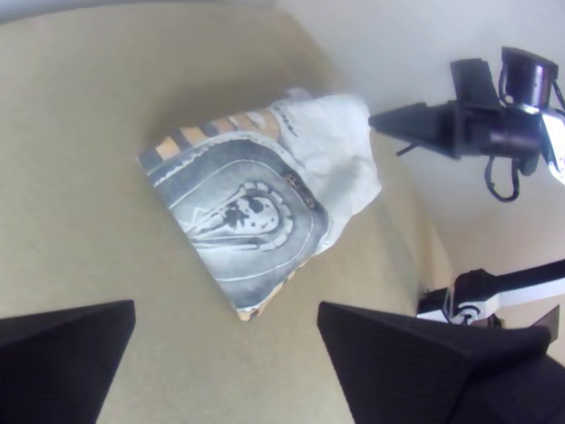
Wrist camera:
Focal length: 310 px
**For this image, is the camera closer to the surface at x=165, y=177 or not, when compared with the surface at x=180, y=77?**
Yes

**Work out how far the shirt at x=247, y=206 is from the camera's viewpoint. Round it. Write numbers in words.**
Ten inches

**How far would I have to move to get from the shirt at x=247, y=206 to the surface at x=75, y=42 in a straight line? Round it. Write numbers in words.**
Ten inches

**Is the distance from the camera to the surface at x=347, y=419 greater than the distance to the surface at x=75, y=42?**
Yes

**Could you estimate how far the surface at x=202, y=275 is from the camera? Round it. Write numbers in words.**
Ten inches

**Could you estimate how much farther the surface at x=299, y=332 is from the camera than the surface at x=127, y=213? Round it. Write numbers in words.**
Three inches

